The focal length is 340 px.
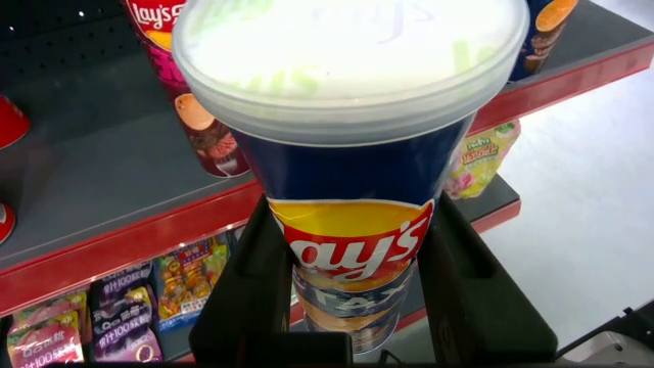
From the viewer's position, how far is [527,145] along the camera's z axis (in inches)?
64.90

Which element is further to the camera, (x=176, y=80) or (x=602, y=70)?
(x=602, y=70)

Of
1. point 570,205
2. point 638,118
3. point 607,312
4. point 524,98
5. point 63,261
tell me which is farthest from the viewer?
point 638,118

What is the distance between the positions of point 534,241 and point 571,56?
3.760 ft

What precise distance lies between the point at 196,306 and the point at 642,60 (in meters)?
0.822

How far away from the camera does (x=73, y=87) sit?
43.1 cm

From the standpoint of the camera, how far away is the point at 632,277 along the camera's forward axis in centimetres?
129.9

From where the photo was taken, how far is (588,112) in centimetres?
178.4

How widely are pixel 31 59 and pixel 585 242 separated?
5.866ft

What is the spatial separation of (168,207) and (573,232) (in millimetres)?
1628

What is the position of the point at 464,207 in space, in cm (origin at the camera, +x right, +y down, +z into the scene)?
(33.9, 3.3, 79.5)

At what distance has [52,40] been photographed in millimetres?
427

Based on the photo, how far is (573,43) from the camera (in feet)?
1.453

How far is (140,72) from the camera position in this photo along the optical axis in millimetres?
443

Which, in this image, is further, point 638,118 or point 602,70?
point 638,118

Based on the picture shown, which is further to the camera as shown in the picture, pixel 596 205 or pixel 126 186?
pixel 596 205

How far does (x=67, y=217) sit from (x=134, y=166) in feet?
0.244

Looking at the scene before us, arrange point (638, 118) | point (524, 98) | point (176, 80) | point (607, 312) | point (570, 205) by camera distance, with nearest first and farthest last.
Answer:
point (176, 80), point (524, 98), point (607, 312), point (570, 205), point (638, 118)

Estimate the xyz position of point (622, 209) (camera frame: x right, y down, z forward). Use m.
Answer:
(1.343, 0.067, 1.468)

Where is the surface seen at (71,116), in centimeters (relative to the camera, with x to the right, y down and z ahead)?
(-30.6, -9.4, 39.8)

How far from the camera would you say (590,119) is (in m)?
1.756

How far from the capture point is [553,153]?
162.2 cm

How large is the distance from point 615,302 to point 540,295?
292mm
